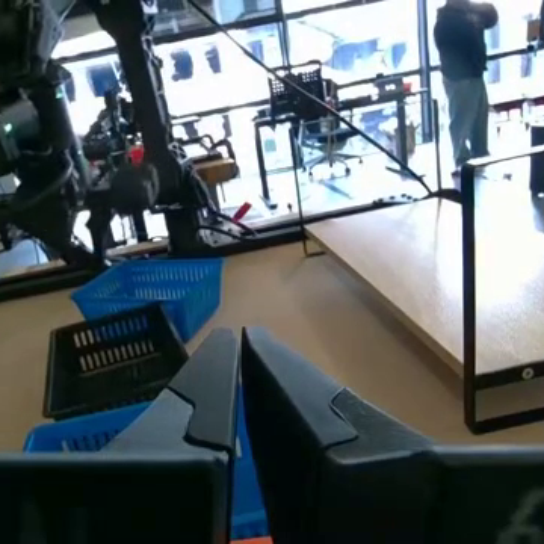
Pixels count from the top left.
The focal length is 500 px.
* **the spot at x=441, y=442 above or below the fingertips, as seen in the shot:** below
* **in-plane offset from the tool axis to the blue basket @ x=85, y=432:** 9.1 cm to the left, 15.5 cm down
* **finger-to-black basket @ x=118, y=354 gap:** 41.2 cm
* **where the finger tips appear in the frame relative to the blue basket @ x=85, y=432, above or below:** above
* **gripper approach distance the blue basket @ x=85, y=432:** 16.9 cm
